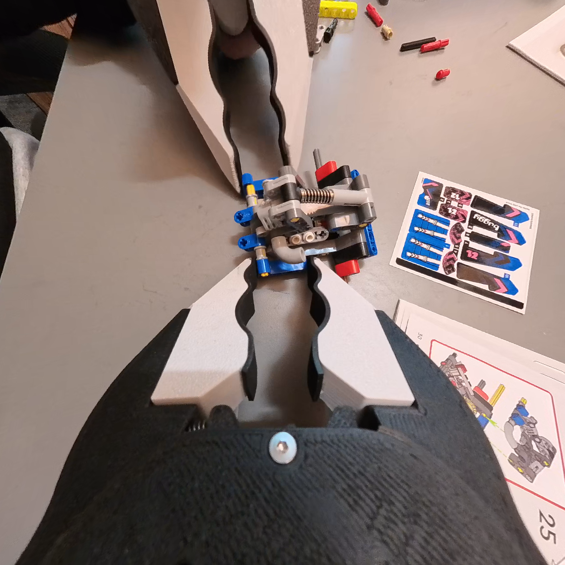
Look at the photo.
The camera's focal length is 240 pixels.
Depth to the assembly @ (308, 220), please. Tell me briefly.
The assembly @ (308, 220) appears at a camera distance of 116mm.
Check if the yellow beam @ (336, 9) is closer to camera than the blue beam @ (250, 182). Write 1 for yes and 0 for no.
0
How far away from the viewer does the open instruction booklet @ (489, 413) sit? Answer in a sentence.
The open instruction booklet @ (489, 413) lies at roughly 121mm from the camera.
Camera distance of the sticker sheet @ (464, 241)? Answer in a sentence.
The image puts the sticker sheet @ (464, 241) at a depth of 160mm.
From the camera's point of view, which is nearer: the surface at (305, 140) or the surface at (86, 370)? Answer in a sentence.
Of the surface at (305, 140) and the surface at (86, 370), the shallower in depth is the surface at (86, 370).
